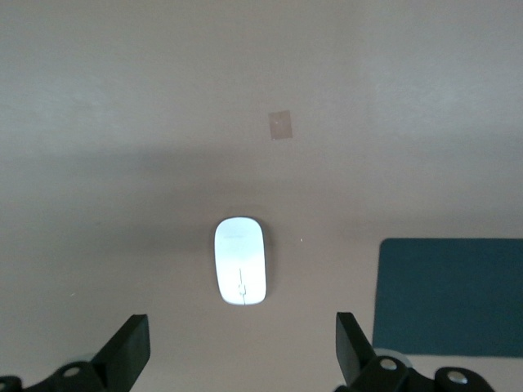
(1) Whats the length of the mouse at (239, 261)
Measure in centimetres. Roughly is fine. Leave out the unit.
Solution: 11
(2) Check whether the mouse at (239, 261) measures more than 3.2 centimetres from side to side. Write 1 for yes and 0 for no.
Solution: 1
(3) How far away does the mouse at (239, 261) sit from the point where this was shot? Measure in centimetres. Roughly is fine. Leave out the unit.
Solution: 37
